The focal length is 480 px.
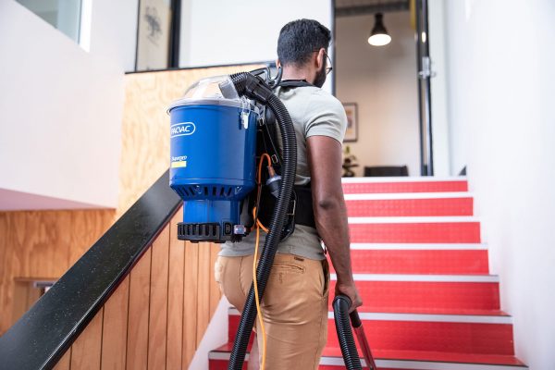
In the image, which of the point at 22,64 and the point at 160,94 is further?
the point at 160,94

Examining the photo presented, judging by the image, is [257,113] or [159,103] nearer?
[257,113]

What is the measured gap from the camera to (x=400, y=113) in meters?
6.76

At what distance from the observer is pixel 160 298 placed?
1658 mm

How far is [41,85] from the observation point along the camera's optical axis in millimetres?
2904

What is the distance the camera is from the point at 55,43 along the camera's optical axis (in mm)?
3025

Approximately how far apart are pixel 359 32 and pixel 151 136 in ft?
14.7

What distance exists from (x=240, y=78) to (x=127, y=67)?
316 centimetres

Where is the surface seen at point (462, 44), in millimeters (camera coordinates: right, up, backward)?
(1335, 1014, -3479)

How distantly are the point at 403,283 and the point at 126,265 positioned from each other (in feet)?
4.60

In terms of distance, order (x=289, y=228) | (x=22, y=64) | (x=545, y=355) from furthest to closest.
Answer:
(x=22, y=64) → (x=545, y=355) → (x=289, y=228)

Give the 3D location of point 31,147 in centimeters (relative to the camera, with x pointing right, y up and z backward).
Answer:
(-146, 22, -285)

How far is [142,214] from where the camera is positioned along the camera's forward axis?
5.34 ft

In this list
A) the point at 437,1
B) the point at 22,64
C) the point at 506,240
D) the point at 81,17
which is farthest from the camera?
the point at 437,1

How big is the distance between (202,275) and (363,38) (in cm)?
592

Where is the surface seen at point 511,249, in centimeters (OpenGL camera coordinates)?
(99, -27, -203)

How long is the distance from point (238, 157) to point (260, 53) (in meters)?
3.49

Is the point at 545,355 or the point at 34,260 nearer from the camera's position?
the point at 545,355

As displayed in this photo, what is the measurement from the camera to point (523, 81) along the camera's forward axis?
1.81m

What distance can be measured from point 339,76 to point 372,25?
887 mm

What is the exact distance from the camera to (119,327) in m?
1.40

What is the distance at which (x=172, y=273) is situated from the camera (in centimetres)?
175

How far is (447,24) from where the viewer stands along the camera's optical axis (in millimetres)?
4586
